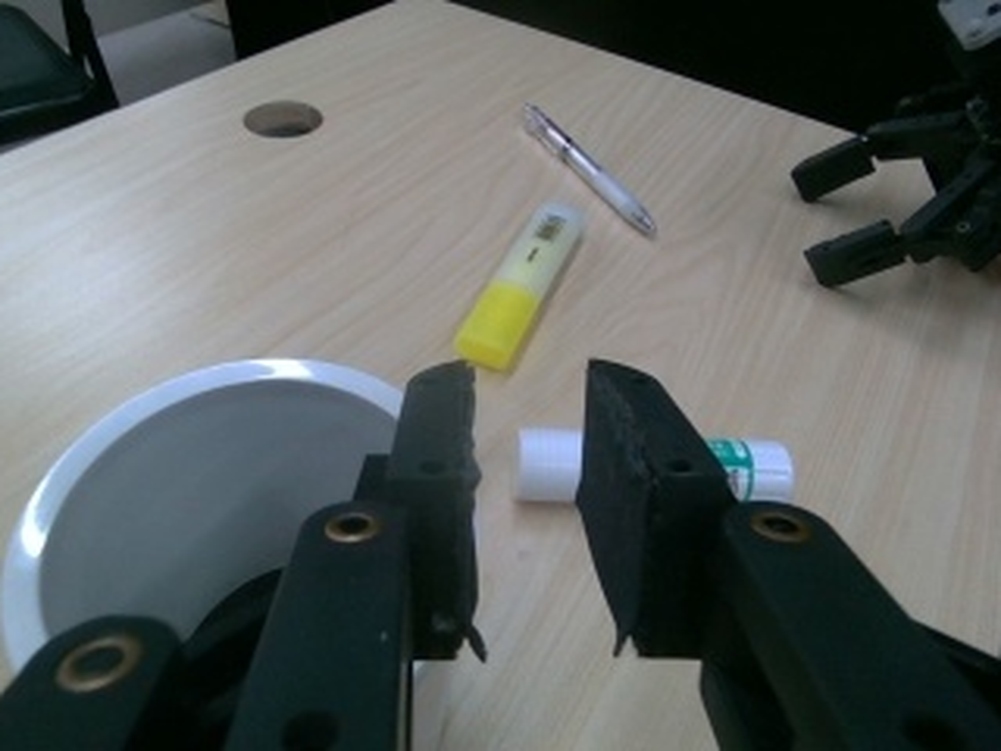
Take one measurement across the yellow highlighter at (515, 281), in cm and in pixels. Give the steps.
Physical span ≈ 2.4 cm
Edge pixels: (497, 271), (543, 298)
Span in pixels = √((543 - 497)² + (298 - 271)²) = 53 px
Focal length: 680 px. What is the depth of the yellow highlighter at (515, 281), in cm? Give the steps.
Depth = focal length × physical span / span in pixels = 680 × 2.4 / 53 = 30.8 cm
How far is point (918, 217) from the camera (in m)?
0.313
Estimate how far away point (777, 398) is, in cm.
29.5
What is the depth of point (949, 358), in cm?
32.1
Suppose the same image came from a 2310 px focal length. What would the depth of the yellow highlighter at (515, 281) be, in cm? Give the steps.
Depth = focal length × physical span / span in pixels = 2310 × 2.4 / 53 = 104.6 cm
